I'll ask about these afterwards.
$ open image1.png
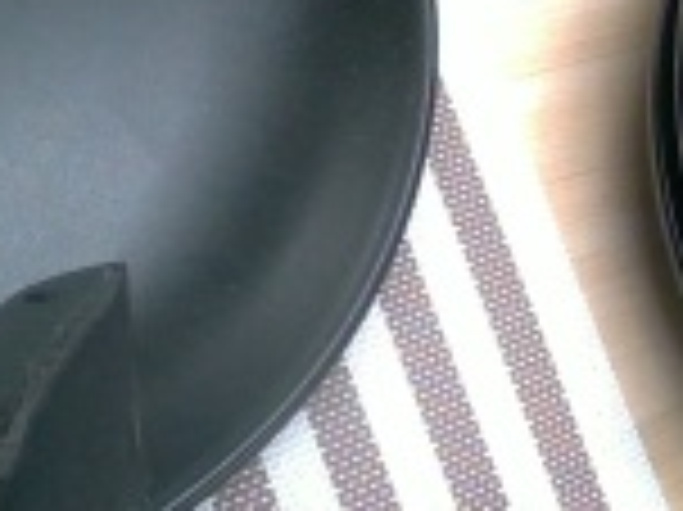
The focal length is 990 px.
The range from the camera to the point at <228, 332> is 16.3 centimeters.
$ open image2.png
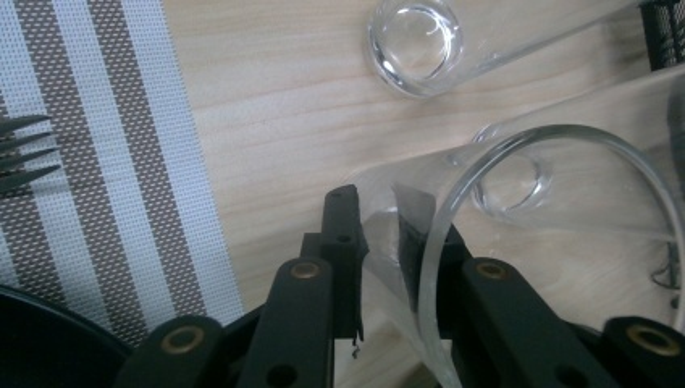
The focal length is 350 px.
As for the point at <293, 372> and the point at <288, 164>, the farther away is the point at <288, 164>.
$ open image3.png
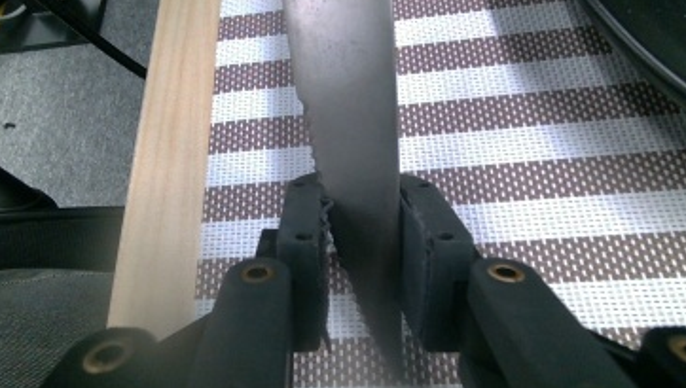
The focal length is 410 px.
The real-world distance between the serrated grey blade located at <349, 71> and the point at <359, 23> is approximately 0.8 centimeters.
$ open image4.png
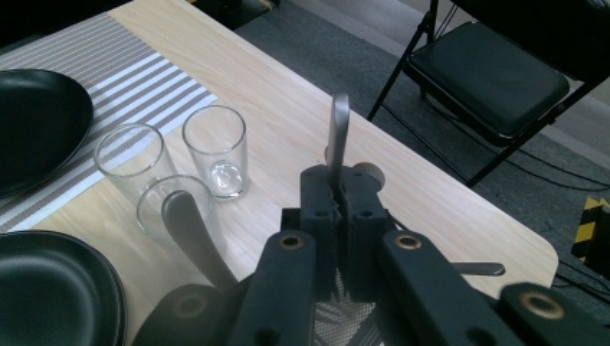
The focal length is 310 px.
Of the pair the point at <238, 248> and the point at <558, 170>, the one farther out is the point at <558, 170>.
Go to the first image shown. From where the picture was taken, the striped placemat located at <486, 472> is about 19.8 centimeters away.
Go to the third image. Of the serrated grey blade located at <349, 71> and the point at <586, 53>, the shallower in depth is the serrated grey blade located at <349, 71>.
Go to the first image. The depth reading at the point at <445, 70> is 21.6 centimeters.
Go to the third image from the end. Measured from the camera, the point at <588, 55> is 23.5 centimeters away.
